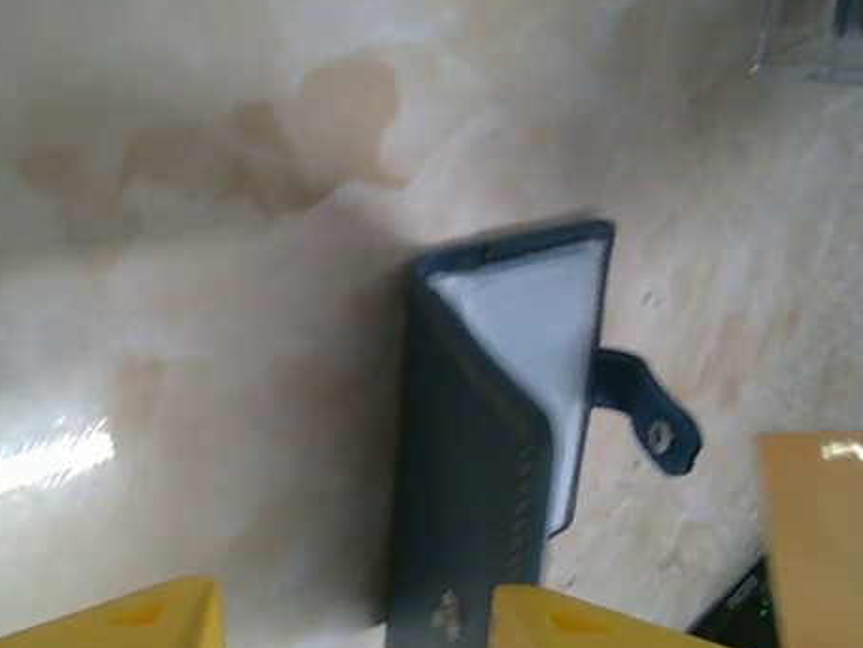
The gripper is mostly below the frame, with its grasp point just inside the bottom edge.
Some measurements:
Do you know how far the fingertips are from the card holder at x=474, y=405, in inches? No need to be exact. Format: JSON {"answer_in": 2}
